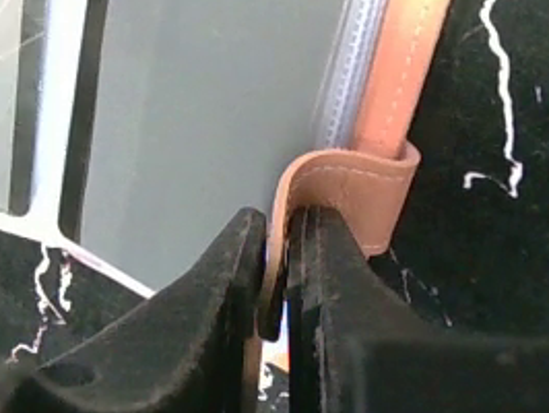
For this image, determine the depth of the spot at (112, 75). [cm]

16.8 centimeters

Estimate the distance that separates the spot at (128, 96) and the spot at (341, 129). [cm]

4.6 centimeters

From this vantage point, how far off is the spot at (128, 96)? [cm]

16.8 centimeters

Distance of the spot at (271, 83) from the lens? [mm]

153 millimeters

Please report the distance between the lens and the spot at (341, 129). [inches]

5.9 inches

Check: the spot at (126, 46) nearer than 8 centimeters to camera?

No

